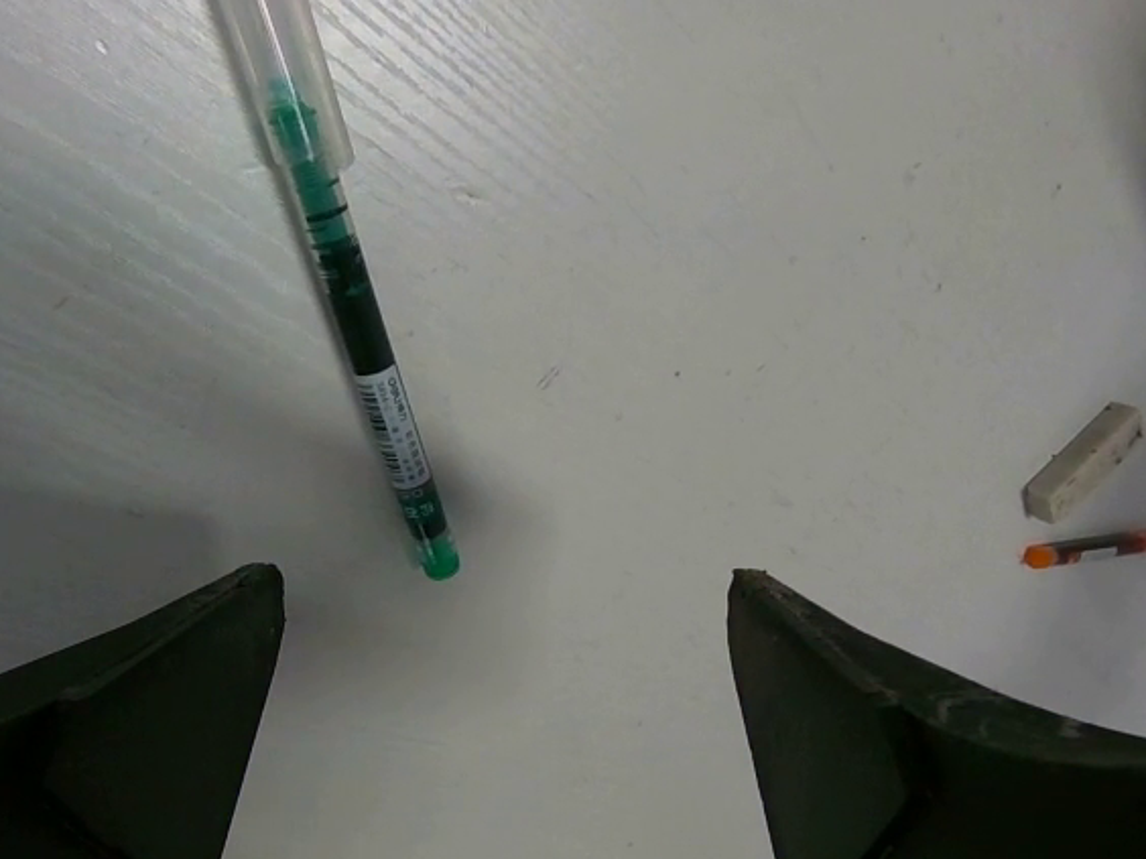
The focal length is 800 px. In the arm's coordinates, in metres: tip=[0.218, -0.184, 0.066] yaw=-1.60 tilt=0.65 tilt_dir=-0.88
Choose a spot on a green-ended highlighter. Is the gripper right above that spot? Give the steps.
Green-ended highlighter: at (275, 49)
Spot straight below the gripper: (408, 488)
Offset right in the picture: about -0.017 m
Offset up in the picture: about 0.090 m
Picture right, in the arm's axes = (cos(yaw), sin(yaw)) = (cos(-1.60), sin(-1.60)) = (-0.029, -1.000)
Picture up, in the arm's axes = (-sin(yaw), cos(yaw)) = (1.000, -0.029)
Move = offset right * picture right + offset up * picture up = -0.017 * (-0.029, -1.000) + 0.090 * (1.000, -0.029) = (0.090, 0.014) m
Goal = tip + move = (0.218, -0.184) + (0.090, 0.014) = (0.308, -0.170) m
Distance to move = sqrt(0.090^2 + 0.014^2) = 0.091 m
Lined up (within 0.02 m)? 0.091 >= 0.02, so no
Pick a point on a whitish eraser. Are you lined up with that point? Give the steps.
Whitish eraser: at (1075, 472)
Spot straight below the gripper: (408, 488)
Offset right in the picture: about 0.277 m
Offset up in the picture: about -0.054 m
Picture right, in the arm's axes = (cos(yaw), sin(yaw)) = (cos(-1.60), sin(-1.60)) = (-0.029, -1.000)
Picture up, in the arm's axes = (-sin(yaw), cos(yaw)) = (1.000, -0.029)
Move = offset right * picture right + offset up * picture up = 0.277 * (-0.029, -1.000) + (-0.054) * (1.000, -0.029) = (-0.062, -0.275) m
Goal = tip + move = (0.218, -0.184) + (-0.062, -0.275) = (0.156, -0.459) m
Distance to move = sqrt((-0.062)^2 + (-0.275)^2) = 0.282 m
Lined up (within 0.02 m)? 0.282 >= 0.02, so no
